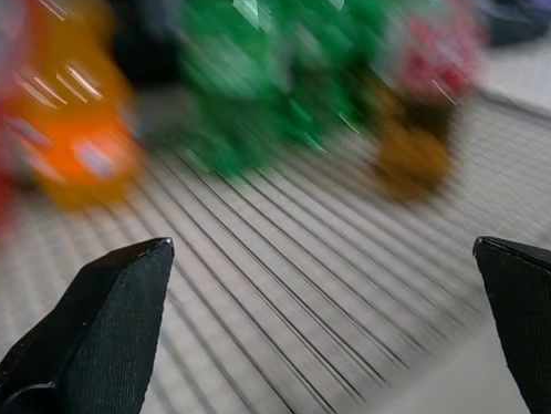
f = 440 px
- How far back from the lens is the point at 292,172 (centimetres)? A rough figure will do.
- The camera depth at the point at 292,172 is 31 centimetres.
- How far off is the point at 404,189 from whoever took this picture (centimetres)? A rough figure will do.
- The photo places the point at 404,189 at a depth of 27 centimetres.
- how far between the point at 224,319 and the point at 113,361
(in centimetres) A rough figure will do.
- Straight-line distance, the point at 224,319 to the point at 113,361: 14 centimetres.
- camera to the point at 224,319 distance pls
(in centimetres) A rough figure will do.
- The distance between the lens and the point at 224,319 is 20 centimetres.
